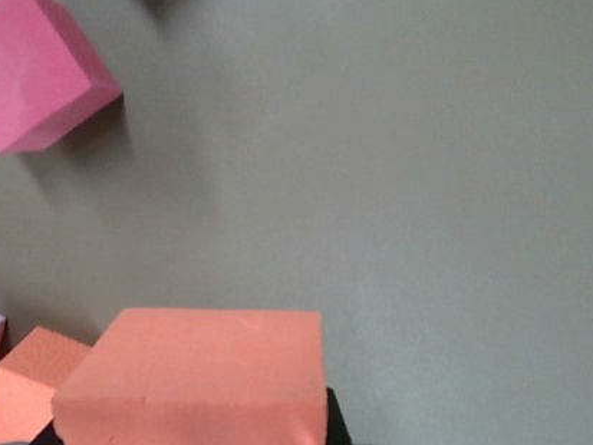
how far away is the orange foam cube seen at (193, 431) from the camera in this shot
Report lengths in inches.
It's roughly 4.6 in from the lens.
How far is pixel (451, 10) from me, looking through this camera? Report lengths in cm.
Looks like 32.2 cm.
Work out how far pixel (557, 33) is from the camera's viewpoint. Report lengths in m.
Around 0.329 m.
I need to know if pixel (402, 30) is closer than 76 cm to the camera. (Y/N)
Y.
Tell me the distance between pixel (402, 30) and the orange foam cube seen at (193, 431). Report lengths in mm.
About 269 mm apart.
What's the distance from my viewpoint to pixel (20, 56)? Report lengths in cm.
Estimated at 25.1 cm.
